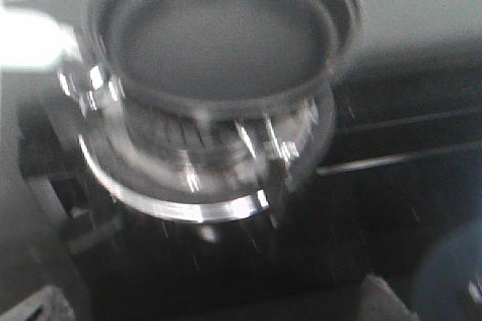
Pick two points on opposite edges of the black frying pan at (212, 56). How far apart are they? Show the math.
Physical size ≈ 14.1 cm
Edges: (95, 56), (341, 56)
Size in pixels = 341 - 95 = 246 px
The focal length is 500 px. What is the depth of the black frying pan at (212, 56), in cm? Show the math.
Depth = focal length × physical size / size in pixels = 500 × 14.1 / 246 = 28.7 cm
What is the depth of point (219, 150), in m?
0.322
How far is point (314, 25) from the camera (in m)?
0.314
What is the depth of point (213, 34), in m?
0.311
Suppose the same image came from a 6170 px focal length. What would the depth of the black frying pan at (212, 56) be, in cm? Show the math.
Depth = focal length × physical size / size in pixels = 6170 × 14.1 / 246 = 353.6 cm
